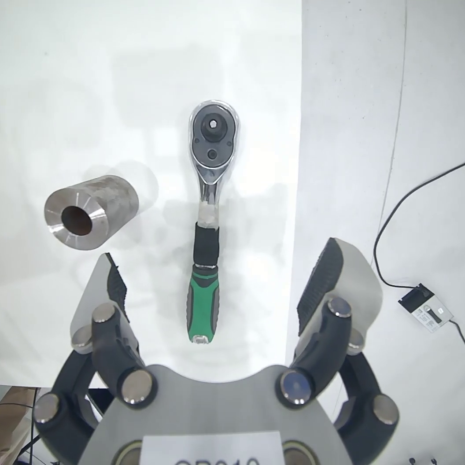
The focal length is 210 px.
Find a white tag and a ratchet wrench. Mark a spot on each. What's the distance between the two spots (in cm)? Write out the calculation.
White tag: at (210, 449), depth ≈ 4.7 cm
Ratchet wrench: at (208, 212), depth ≈ 15.8 cm
Difference across the image ≈ 6.5 cm
Depth difference = 15.8 - 4.7 = 11.1 cm
Straight-line distance = √(difference across the image² + depth difference²) = √(6.5² + 11.1²) = 12.9 cm
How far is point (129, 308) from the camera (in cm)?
21.3
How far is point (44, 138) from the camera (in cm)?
14.6
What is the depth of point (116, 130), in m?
0.146
